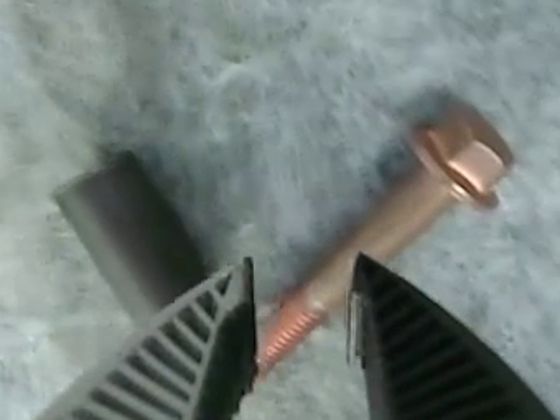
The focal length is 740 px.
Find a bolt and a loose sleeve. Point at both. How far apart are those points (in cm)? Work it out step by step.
Bolt: at (384, 224), depth ≈ 14.7 cm
Loose sleeve: at (127, 231), depth ≈ 15.4 cm
Difference across the image ≈ 5.3 cm
Depth difference = 15.4 − 14.7 = 0.7 cm
Distance = √(difference across the image² + depth difference²) = √(5.3² + 0.7²) = 5.3 cm
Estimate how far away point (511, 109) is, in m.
0.146
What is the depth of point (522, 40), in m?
0.143
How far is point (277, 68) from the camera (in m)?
0.154
